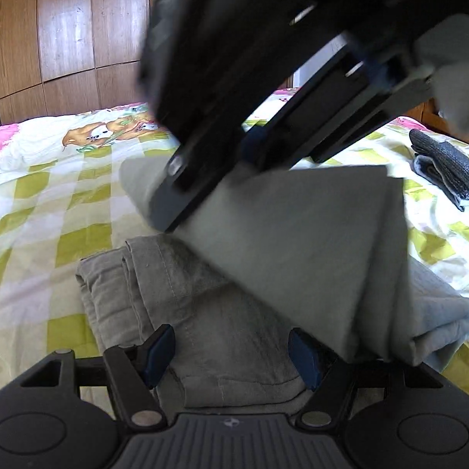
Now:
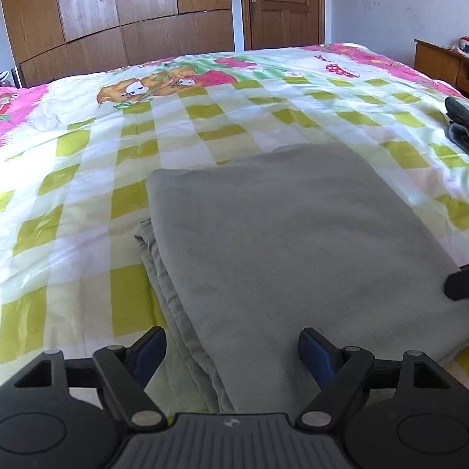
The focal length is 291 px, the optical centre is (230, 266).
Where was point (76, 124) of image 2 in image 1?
[38, 166]
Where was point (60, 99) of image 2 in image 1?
[29, 139]
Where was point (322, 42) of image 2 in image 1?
[290, 87]
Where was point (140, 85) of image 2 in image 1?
[105, 129]
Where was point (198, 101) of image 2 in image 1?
[157, 146]
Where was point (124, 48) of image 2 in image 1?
[97, 91]
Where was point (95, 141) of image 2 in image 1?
[53, 184]
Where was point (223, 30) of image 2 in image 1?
hidden
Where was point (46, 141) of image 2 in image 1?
[6, 181]
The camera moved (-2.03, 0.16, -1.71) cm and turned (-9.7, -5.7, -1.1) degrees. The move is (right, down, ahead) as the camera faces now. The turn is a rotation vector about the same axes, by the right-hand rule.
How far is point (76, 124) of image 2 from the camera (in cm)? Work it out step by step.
Match in image 1: (38, 166)
Lens distortion: too large to triangulate
Depth ≈ 44.7 cm
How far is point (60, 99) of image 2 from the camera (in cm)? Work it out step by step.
Match in image 1: (29, 139)
Lens distortion: too large to triangulate
Depth ≈ 67.1 cm
